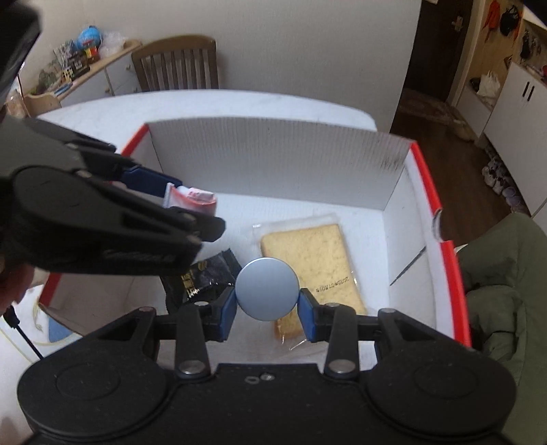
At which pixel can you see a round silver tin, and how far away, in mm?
(267, 289), 132 mm

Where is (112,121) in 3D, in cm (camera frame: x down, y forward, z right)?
(-24.7, 44.3, -34.3)

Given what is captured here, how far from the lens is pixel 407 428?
0.034m

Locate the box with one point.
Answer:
(448, 253)

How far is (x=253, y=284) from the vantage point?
0.434ft

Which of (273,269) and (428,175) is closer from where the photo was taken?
(273,269)

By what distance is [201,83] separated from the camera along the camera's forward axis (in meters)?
1.019

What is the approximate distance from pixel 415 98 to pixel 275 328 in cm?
279.6

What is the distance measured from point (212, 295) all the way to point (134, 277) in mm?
100

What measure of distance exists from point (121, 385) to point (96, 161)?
13.7 centimetres

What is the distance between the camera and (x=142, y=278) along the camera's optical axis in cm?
24.0

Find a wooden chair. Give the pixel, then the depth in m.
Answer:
(176, 67), 0.968 m

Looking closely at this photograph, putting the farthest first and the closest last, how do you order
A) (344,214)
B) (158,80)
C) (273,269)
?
(158,80), (344,214), (273,269)

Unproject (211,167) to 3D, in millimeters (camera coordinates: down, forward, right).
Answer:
(-74, 271, -64)

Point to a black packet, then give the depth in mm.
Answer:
(202,277), 212 mm

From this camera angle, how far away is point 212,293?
0.208m

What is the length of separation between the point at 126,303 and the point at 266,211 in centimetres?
18.3

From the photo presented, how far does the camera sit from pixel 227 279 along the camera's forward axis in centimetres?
21.4

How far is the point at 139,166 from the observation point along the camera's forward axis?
0.157 meters

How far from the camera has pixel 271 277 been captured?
0.435 ft

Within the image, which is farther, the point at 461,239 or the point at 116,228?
the point at 461,239
